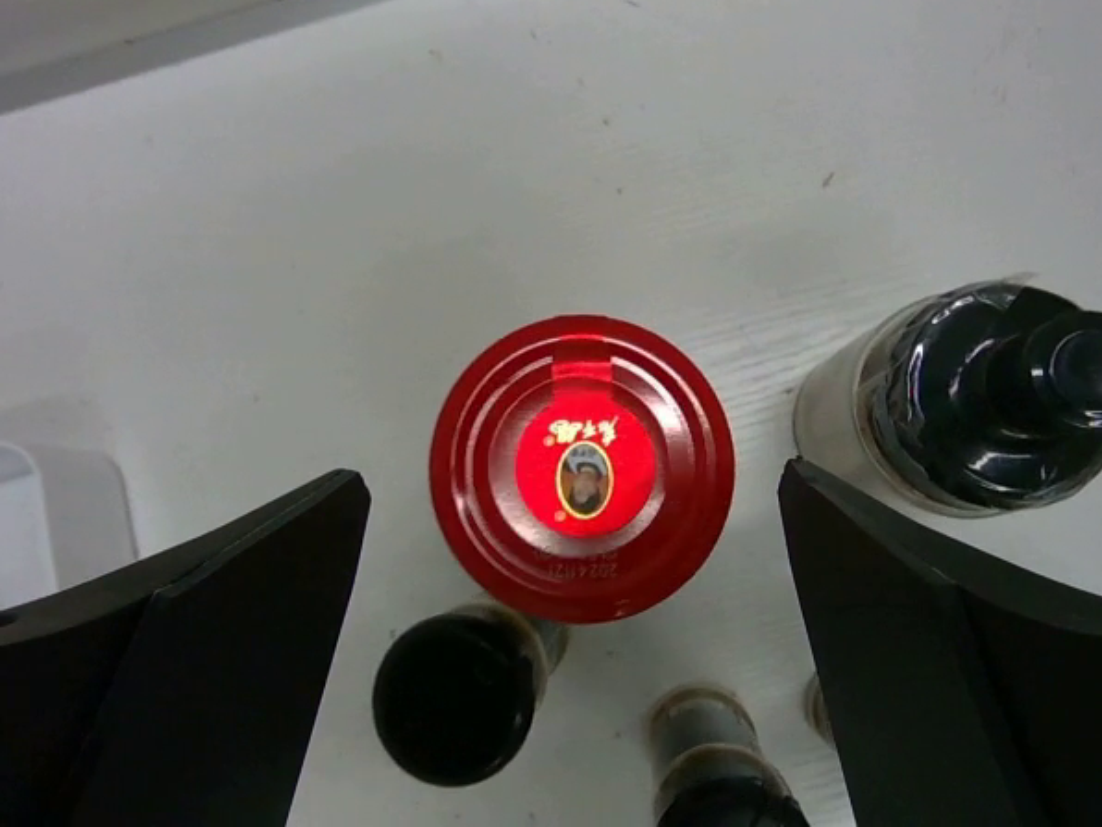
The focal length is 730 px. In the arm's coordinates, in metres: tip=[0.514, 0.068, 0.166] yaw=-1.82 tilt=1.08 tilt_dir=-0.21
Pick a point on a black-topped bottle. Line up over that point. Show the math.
Black-topped bottle: at (991, 396)
Going straight down, the gripper lands at: (573, 485)
Offset right in the picture ~ 0.095 m
Offset up in the picture ~ 0.020 m
Picture right, in the arm's axes = (cos(yaw), sin(yaw)) = (cos(-1.82), sin(-1.82)) = (-0.247, -0.969)
Picture up, in the arm's axes = (-sin(yaw), cos(yaw)) = (0.969, -0.247)
Move = offset right * picture right + offset up * picture up = 0.095 * (-0.247, -0.969) + 0.020 * (0.969, -0.247) = (-0.004, -0.097) m
Target = tip + move = (0.514, 0.068) + (-0.004, -0.097) = (0.510, -0.029) m
Length of the move = sqrt((-0.004)**2 + (-0.097)**2) = 0.097 m
Lined up before moving (within 0.02 m)? 0.097 >= 0.02, so no
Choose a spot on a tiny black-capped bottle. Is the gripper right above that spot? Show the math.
Tiny black-capped bottle: at (463, 678)
Going straight down, the gripper lands at: (573, 485)
Offset right in the picture ~ -0.031 m
Offset up in the picture ~ -0.044 m
Picture right, in the arm's axes = (cos(yaw), sin(yaw)) = (cos(-1.82), sin(-1.82)) = (-0.247, -0.969)
Picture up, in the arm's axes = (-sin(yaw), cos(yaw)) = (0.969, -0.247)
Move = offset right * picture right + offset up * picture up = -0.031 * (-0.247, -0.969) + (-0.044) * (0.969, -0.247) = (-0.035, 0.041) m
Target = tip + move = (0.514, 0.068) + (-0.035, 0.041) = (0.479, 0.109) m
Length of the move = sqrt((-0.035)**2 + 0.041**2) = 0.054 m
Lined up (within 0.02 m)? 0.054 >= 0.02, so no
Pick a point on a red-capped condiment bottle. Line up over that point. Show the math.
Red-capped condiment bottle: at (585, 457)
Going straight down, the gripper lands at: (573, 485)
Offset right in the picture ~ 0.003 m
Offset up in the picture ~ 0.006 m
Picture right, in the arm's axes = (cos(yaw), sin(yaw)) = (cos(-1.82), sin(-1.82)) = (-0.247, -0.969)
Picture up, in the arm's axes = (-sin(yaw), cos(yaw)) = (0.969, -0.247)
Move = offset right * picture right + offset up * picture up = 0.003 * (-0.247, -0.969) + 0.006 * (0.969, -0.247) = (0.005, -0.004) m
Target = tip + move = (0.514, 0.068) + (0.005, -0.004) = (0.519, 0.064) m
Length of the move = sqrt(0.005**2 + (-0.004)**2) = 0.006 m
Lined up before moving (within 0.02 m)? 0.006 < 0.02, so yes
